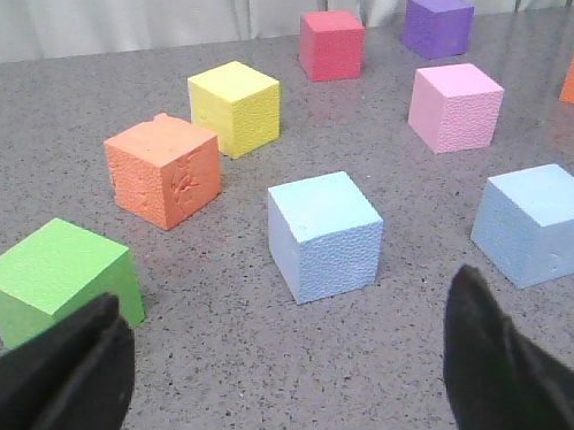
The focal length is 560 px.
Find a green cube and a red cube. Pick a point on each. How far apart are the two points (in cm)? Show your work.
Green cube: pixel (63, 266), depth ≈ 32.2 cm
Red cube: pixel (331, 36), depth ≈ 62.8 cm
Gap across the image ≈ 28.2 cm
Depth gap = 62.8 − 32.2 = 30.6 cm
Total distance = √(gap across the image² + depth gap²) = √(28.2² + 30.6²) = 41.6 cm
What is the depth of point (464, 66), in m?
0.556
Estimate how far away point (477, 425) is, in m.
0.099
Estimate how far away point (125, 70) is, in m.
0.670
